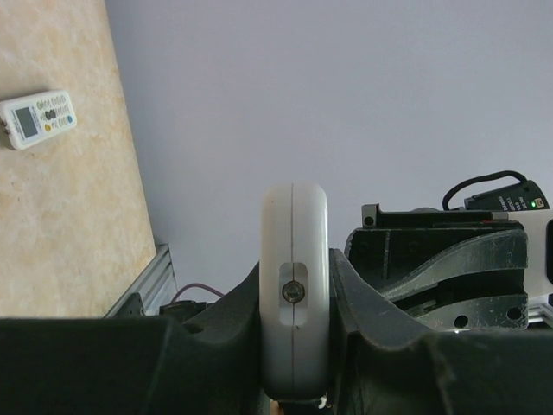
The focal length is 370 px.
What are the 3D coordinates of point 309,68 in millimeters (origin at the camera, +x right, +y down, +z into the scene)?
(71, -292, 784)

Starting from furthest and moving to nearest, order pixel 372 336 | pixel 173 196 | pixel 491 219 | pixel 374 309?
pixel 173 196 > pixel 491 219 > pixel 374 309 > pixel 372 336

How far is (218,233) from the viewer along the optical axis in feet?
2.88

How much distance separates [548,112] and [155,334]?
3.306ft

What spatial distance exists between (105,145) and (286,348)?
2.104ft

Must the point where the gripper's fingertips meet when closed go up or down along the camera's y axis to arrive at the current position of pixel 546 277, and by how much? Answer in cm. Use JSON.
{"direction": "down", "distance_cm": 2.3}

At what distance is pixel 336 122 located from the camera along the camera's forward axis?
2.654ft

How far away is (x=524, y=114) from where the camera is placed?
2.612 feet

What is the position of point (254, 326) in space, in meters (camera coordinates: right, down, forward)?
(-0.005, 0.027, 0.086)

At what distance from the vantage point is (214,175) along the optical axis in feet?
2.77

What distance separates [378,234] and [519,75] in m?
0.79

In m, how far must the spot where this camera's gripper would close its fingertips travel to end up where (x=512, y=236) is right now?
0.13

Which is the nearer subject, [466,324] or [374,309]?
[374,309]

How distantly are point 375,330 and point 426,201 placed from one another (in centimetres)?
84.1

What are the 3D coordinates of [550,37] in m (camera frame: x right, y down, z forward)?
(0.592, -0.367, 0.755)

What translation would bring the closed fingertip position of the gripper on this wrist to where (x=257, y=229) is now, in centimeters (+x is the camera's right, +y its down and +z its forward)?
(-5.5, 3.2, 72.3)

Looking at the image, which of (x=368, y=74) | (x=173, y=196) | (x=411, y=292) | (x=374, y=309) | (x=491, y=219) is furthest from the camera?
(x=173, y=196)

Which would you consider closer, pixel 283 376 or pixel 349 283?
pixel 283 376

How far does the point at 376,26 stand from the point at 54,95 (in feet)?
2.00

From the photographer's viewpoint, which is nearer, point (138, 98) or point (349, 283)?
point (349, 283)

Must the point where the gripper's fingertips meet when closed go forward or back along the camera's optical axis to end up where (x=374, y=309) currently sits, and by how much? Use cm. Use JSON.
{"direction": "back", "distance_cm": 5.7}

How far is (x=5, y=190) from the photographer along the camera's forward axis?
407mm

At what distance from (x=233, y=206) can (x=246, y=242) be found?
3.60 inches

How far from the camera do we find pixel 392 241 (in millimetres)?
221

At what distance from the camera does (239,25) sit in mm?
766

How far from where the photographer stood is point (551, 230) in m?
0.21

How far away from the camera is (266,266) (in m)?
0.09
